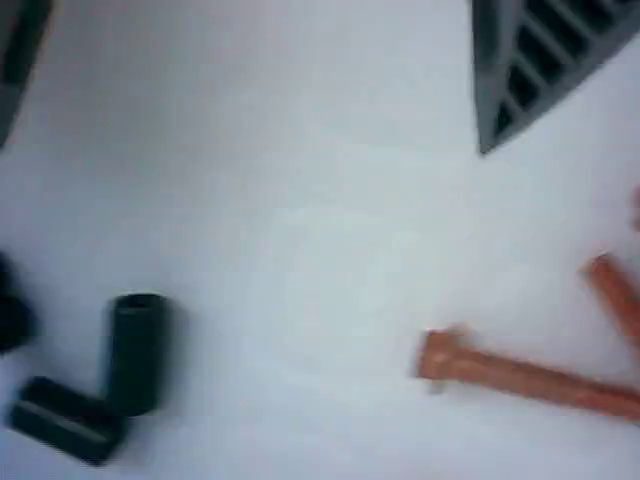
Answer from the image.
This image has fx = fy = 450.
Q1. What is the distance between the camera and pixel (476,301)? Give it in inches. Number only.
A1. 10.3

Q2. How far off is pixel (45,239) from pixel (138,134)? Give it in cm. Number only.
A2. 7.4

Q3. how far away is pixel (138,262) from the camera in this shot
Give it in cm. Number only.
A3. 24.6

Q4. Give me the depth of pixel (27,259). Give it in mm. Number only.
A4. 235

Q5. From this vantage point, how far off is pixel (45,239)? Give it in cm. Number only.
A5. 23.9

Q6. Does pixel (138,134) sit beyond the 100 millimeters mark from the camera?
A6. yep

